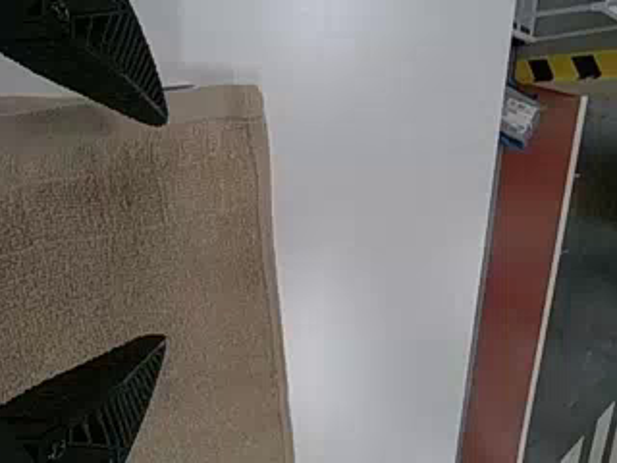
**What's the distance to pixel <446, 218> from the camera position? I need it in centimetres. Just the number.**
39.4

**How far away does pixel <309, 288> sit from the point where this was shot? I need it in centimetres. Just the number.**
30.8

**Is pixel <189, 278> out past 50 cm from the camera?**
No.

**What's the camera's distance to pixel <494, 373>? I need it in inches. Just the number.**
95.3

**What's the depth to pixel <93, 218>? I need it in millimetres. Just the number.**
209

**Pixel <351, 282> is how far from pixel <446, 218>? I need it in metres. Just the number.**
0.126

